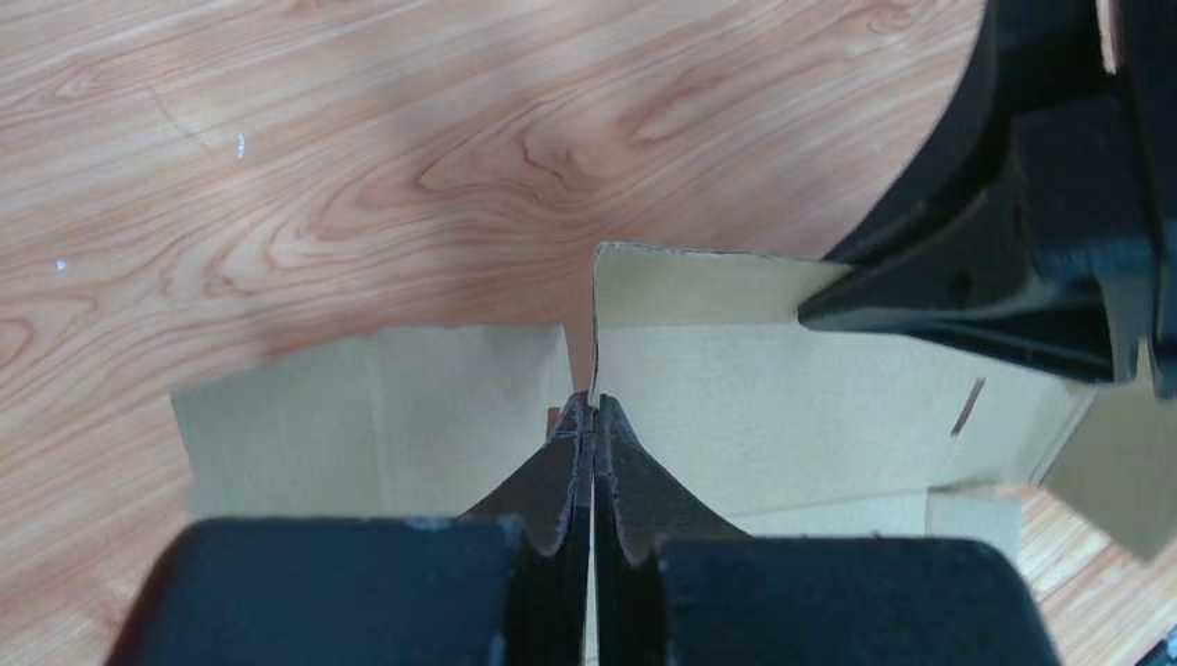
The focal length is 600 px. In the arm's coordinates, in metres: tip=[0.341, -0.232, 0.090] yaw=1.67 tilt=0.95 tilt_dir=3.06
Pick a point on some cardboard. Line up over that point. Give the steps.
Cardboard: pixel (823, 430)
Going straight down, the gripper lands at: (540, 392)
Offset right in the image: about 0.105 m
Offset up in the image: about -0.013 m
Image right, in the arm's axes = (cos(yaw), sin(yaw)) = (cos(1.67), sin(1.67)) = (-0.099, 0.995)
Image up, in the arm's axes = (-sin(yaw), cos(yaw)) = (-0.995, -0.099)
Move = offset right * image right + offset up * image up = 0.105 * (-0.099, 0.995) + (-0.013) * (-0.995, -0.099) = (0.003, 0.106) m
Goal = tip + move = (0.341, -0.232) + (0.003, 0.106) = (0.344, -0.126) m
Distance to move = sqrt(0.003^2 + 0.106^2) = 0.106 m
Lined up before moving (within 0.02 m)? 0.106 >= 0.02, so no
